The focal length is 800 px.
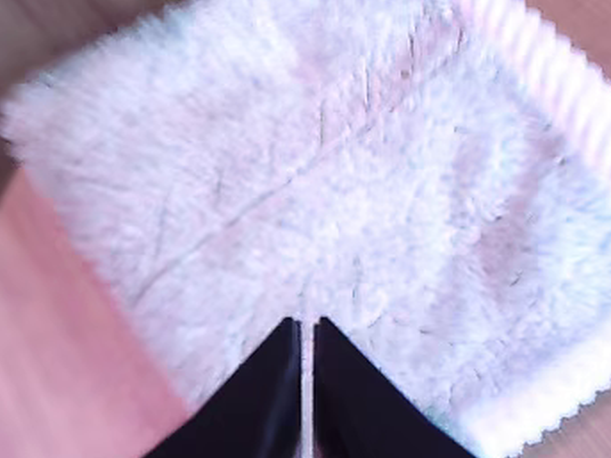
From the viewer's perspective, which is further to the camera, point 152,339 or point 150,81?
point 150,81

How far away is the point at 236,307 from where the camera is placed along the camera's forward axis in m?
0.204

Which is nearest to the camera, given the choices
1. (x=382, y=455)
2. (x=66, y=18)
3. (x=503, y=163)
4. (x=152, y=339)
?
(x=382, y=455)

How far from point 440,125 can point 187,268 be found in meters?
0.083

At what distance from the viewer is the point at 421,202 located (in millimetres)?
226

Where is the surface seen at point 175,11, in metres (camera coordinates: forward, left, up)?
(0.242, 0.040, 0.066)

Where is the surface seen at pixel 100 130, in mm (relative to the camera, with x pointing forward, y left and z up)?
(226, 58, 28)

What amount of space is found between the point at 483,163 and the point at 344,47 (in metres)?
0.054

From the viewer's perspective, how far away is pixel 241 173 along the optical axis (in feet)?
0.720

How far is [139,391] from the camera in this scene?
223mm

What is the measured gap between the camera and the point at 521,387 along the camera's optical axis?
206 millimetres

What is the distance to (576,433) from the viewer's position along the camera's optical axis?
21.2cm

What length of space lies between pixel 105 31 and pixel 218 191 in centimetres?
8.3

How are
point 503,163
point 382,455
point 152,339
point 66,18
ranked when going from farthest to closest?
point 66,18 → point 503,163 → point 152,339 → point 382,455

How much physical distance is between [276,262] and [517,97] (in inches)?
3.47

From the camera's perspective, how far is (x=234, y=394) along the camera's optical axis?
10.3cm

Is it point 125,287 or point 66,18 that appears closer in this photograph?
point 125,287

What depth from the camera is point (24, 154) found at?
9.05 inches

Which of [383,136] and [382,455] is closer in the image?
[382,455]

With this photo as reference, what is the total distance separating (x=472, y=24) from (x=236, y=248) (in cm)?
9.8

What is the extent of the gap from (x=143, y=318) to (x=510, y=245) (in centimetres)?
10.1

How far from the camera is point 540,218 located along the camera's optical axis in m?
0.226

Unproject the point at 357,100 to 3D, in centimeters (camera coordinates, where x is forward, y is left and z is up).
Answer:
(23.4, -1.5, 3.8)
